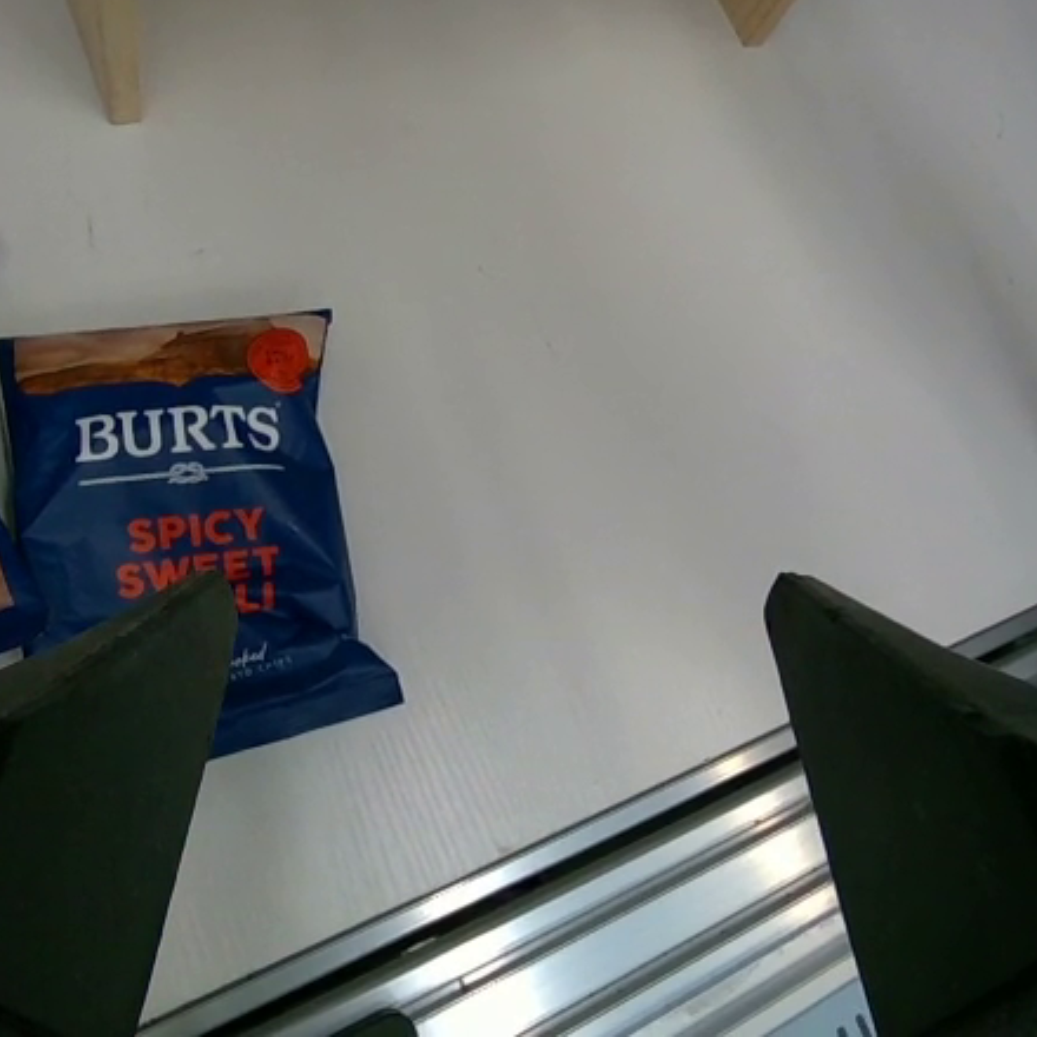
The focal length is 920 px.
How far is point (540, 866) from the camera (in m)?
0.384
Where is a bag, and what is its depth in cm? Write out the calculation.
Pixel: (168, 446)
Opposite edges: (29, 558), (340, 517)
Apparent size = sqrt((340 - 29)^2 + (558 - 517)^2) = 314 px
Real size ≈ 11.7 cm
Depth = focal length * real size / apparent size = 920 * 11.7 / 314 = 34.3 cm
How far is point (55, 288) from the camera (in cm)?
39.8
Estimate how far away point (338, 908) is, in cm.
35.6
